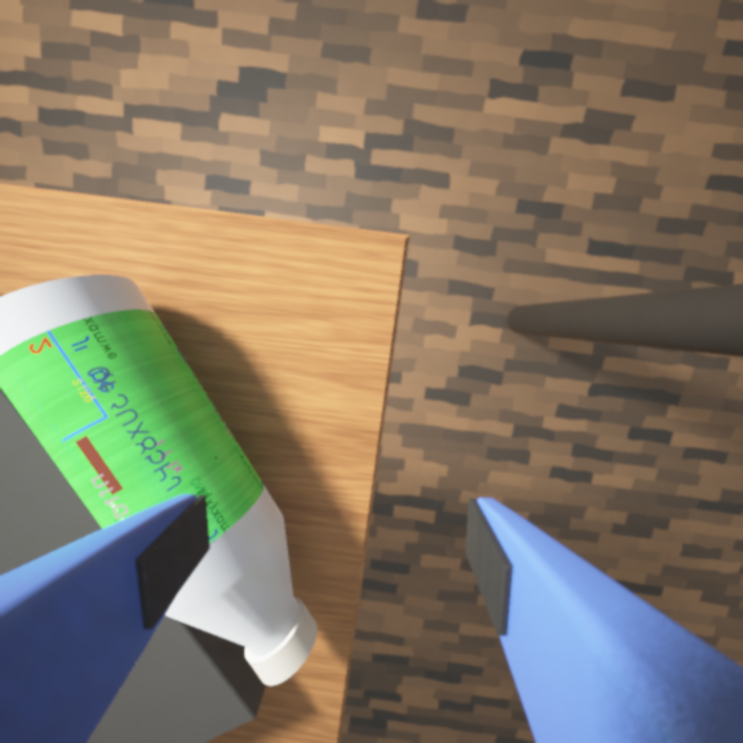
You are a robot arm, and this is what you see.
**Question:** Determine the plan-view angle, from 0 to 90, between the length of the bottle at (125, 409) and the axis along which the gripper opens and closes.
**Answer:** ~61 deg.

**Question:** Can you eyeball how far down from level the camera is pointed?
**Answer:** ~81 deg.

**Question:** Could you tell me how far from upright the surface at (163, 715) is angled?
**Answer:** ~90 deg.

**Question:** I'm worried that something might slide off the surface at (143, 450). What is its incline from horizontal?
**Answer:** ~34 deg.

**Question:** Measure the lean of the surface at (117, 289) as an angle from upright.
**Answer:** ~9 deg.

